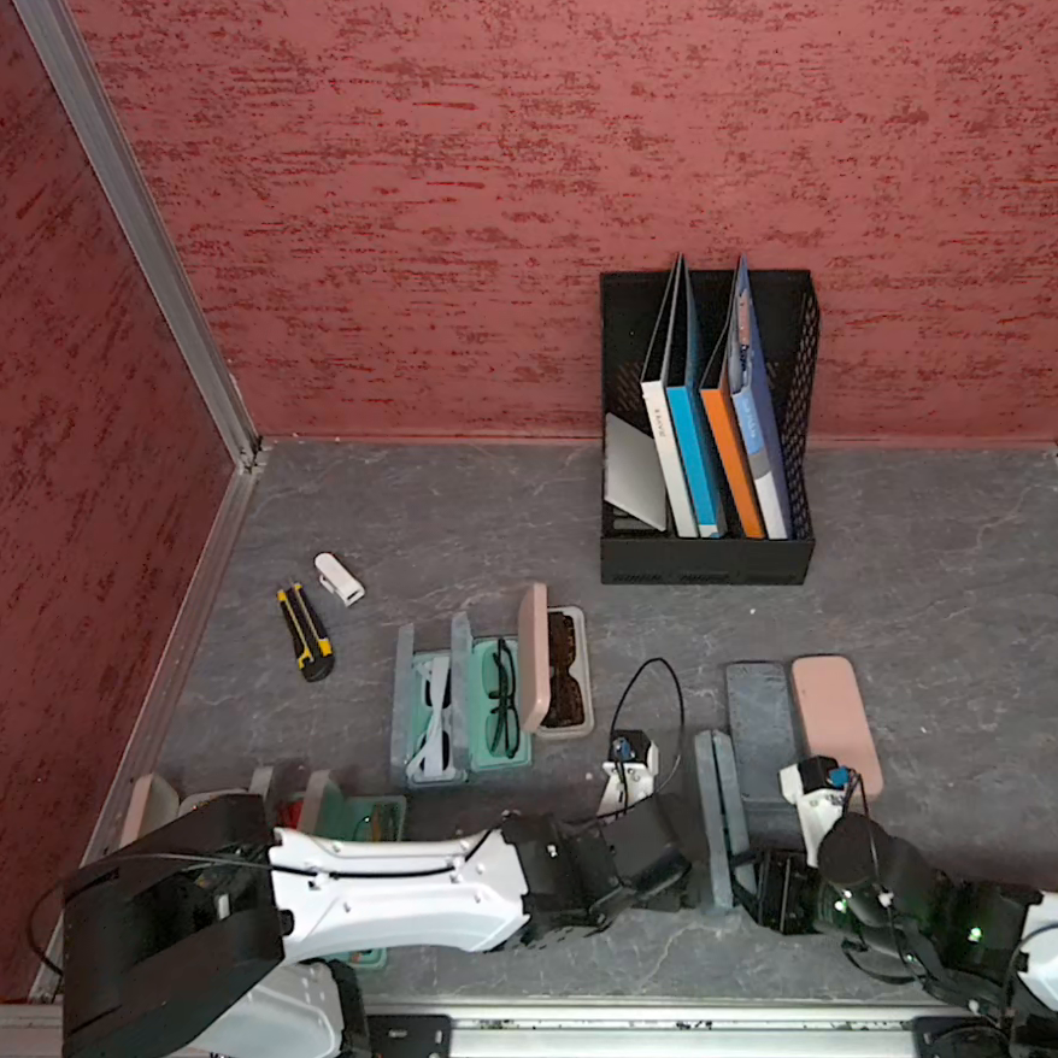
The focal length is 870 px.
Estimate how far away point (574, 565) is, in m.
1.10
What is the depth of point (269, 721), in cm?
96.2
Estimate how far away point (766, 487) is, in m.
0.96
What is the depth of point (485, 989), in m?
0.80
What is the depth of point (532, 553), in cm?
111.2
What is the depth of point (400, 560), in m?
1.10
